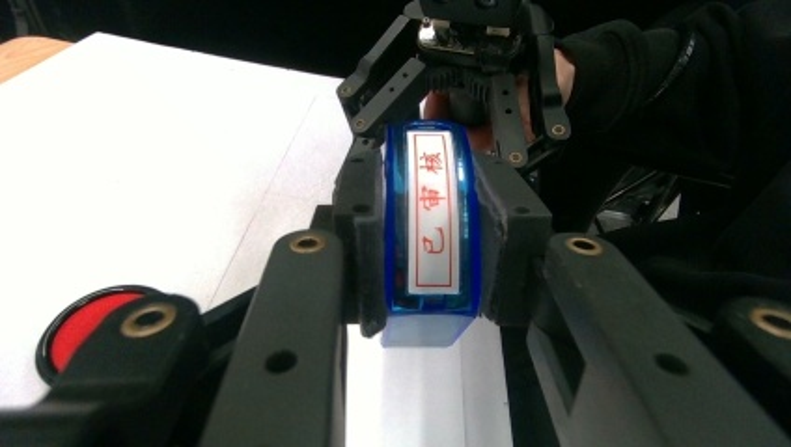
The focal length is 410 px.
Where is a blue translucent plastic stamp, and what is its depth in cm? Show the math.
Position in the image: (431, 241)
Endpoints: (384, 233), (477, 234)
Size in the image = sqrt((477 - 384)^2 + (234 - 233)^2) = 93 px
Actual size ≈ 2.0 cm
Distance from the camera = focal length * actual size / size in the image = 410 * 2.0 / 93 = 8.8 cm
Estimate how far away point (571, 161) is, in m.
0.402
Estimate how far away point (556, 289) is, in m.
0.074
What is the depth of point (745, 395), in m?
0.047
